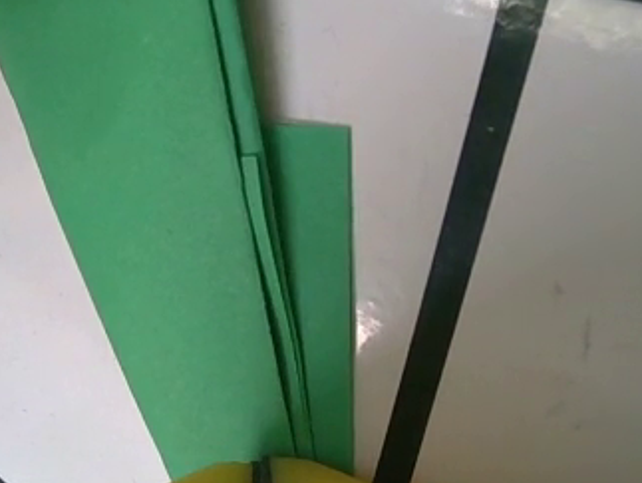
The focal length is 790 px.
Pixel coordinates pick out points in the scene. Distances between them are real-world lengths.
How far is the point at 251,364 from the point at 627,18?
5.4 cm

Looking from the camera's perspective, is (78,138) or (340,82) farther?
(78,138)

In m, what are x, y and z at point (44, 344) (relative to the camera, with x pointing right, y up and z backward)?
(-0.042, -0.016, -0.117)

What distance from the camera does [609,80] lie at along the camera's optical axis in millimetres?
65

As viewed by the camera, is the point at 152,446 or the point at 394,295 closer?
the point at 394,295

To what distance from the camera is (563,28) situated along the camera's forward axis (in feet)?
0.215

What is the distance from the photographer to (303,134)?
0.268 ft

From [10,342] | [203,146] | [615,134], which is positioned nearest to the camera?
[615,134]

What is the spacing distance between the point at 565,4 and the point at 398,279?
3.0 centimetres

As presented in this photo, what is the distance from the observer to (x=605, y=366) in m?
0.071

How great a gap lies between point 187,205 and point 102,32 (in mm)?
24

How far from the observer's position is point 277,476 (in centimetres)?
8.5

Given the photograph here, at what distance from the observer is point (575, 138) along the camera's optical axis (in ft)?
0.221

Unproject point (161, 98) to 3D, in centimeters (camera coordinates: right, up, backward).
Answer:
(-1.9, 1.7, -9.0)

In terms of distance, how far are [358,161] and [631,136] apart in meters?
0.025

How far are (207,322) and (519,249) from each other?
40 mm

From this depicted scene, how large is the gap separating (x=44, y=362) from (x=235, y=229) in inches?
1.90

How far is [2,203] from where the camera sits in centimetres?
11.5

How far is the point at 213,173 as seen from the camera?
0.089 metres

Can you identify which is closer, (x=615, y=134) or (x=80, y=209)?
(x=615, y=134)

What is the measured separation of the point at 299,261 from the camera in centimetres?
8.6

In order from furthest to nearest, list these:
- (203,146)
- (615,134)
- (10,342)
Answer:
(10,342)
(203,146)
(615,134)

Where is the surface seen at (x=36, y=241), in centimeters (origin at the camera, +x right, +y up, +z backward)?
(-4.2, 0.0, -11.2)
